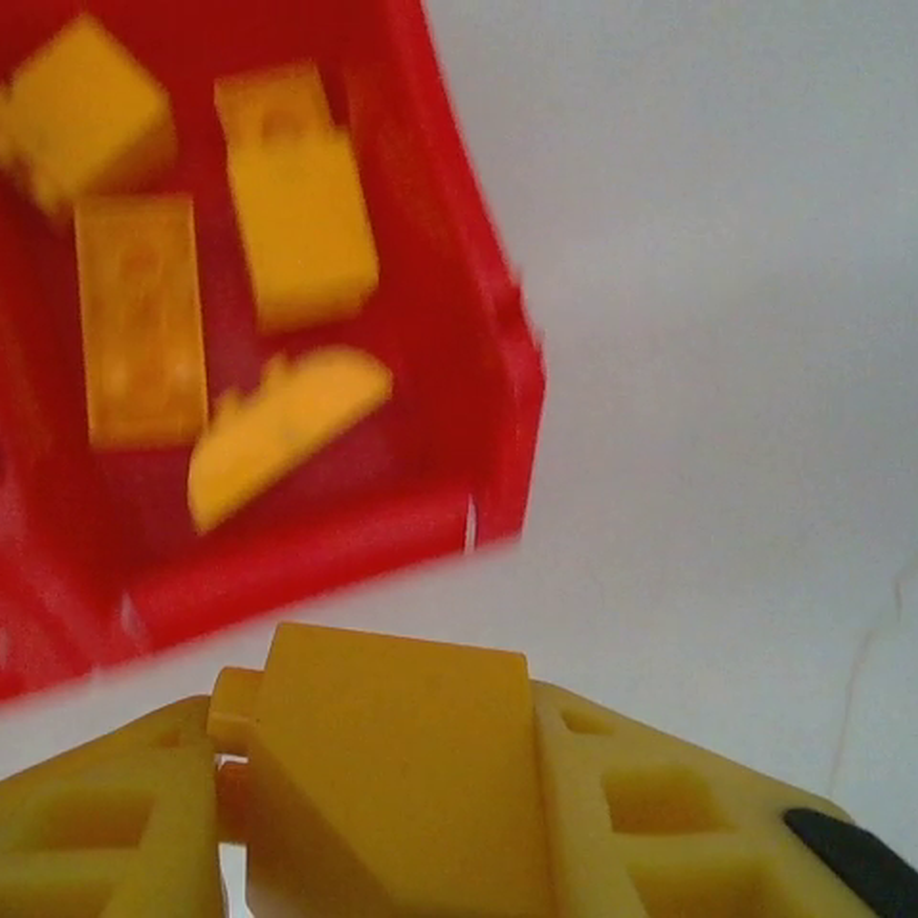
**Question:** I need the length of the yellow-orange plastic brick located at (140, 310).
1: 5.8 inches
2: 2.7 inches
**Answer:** 2

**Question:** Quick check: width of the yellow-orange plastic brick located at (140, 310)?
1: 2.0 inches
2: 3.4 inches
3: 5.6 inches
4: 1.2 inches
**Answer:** 4

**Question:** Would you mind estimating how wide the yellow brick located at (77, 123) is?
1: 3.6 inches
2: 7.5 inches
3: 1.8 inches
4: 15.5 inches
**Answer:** 3

